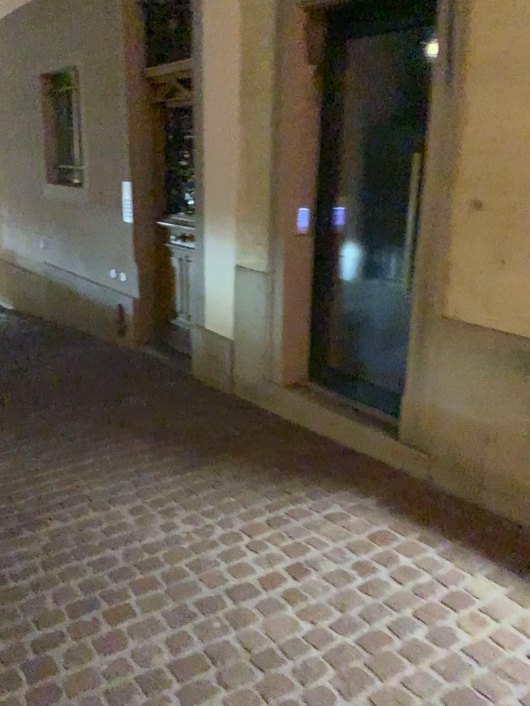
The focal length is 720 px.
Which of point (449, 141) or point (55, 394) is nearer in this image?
point (449, 141)

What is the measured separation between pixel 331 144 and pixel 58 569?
236 centimetres

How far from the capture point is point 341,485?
309cm

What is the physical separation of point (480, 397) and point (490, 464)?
0.26 metres

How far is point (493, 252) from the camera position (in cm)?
270

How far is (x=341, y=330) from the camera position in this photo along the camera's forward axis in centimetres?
380

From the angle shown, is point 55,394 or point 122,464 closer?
point 122,464

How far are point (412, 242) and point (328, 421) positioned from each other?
1052mm

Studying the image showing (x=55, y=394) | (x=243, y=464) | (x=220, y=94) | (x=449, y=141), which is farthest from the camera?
(x=55, y=394)

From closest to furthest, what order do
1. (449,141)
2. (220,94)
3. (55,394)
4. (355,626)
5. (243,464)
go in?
1. (355,626)
2. (449,141)
3. (243,464)
4. (220,94)
5. (55,394)

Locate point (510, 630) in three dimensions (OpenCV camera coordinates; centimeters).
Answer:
(71, 80, 213)

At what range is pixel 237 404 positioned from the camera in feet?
13.8

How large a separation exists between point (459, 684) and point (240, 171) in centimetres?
295

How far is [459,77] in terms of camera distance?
273cm

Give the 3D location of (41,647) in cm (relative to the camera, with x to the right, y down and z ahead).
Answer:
(-65, 85, 210)

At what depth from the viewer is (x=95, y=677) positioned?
197 cm

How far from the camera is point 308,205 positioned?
3747 mm

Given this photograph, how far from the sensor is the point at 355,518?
2.80 meters

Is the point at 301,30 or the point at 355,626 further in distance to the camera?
the point at 301,30

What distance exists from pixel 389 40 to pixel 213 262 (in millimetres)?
1792

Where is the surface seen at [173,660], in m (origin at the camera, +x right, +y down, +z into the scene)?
(-0.26, 0.86, 2.04)

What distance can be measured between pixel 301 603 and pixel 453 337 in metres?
1.25

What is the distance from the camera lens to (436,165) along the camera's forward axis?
2932 mm
